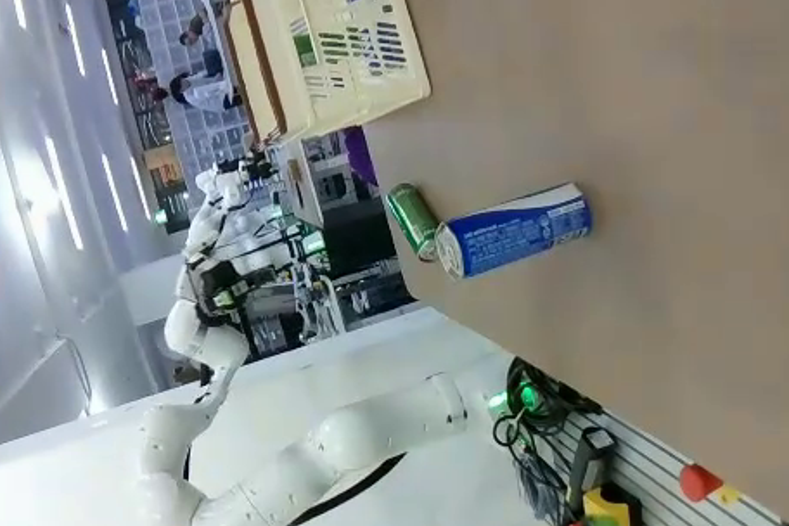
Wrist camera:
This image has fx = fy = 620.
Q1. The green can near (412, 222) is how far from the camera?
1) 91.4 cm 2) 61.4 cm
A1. 1

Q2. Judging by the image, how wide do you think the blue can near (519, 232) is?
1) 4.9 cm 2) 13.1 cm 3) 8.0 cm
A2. 1

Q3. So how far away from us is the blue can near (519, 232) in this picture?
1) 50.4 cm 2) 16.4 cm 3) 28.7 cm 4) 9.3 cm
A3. 1

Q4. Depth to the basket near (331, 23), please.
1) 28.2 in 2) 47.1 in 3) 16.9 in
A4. 1

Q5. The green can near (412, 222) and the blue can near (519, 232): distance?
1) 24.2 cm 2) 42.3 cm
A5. 2

